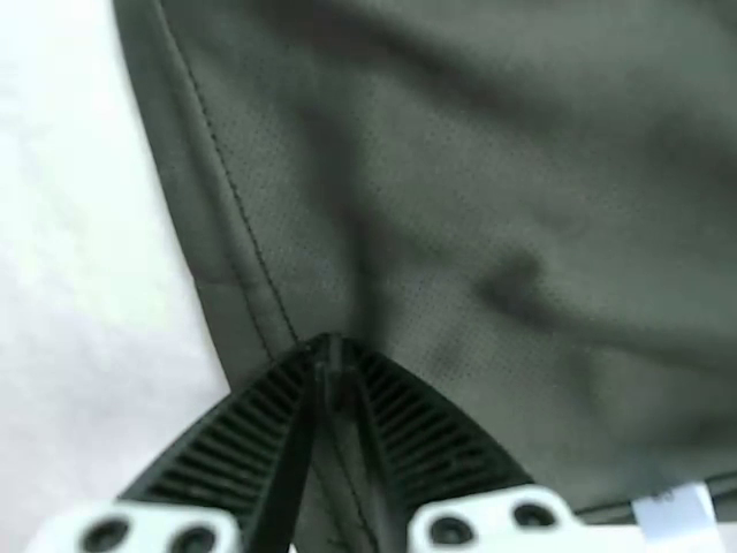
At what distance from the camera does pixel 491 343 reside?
128 millimetres

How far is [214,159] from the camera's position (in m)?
0.120

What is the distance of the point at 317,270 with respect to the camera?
12.5 centimetres

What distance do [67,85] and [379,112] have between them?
0.074 m

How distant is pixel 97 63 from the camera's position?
121mm

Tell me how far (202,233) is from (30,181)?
46 mm

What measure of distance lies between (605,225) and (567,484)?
6.5 cm

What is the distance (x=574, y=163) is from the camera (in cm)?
12.2

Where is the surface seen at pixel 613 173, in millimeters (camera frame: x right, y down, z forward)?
(57, -24, 123)

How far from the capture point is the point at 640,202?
0.124m

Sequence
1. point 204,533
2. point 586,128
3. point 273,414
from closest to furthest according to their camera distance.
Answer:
point 204,533, point 273,414, point 586,128

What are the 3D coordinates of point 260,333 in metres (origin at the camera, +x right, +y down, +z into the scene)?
(-0.026, 0.014, 0.127)

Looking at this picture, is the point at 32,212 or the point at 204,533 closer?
the point at 204,533

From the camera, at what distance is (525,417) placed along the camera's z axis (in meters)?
0.130

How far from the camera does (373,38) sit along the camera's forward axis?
11.5cm

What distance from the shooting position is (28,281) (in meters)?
0.134

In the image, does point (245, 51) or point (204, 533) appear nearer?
point (204, 533)

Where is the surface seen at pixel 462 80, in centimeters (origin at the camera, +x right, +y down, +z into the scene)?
(2.1, -4.4, 11.6)

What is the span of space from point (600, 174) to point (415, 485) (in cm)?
8.4

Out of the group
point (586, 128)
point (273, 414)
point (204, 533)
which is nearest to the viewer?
point (204, 533)

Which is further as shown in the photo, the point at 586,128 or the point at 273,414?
the point at 586,128

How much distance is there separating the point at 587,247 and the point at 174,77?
104 mm

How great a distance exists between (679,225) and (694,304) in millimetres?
19
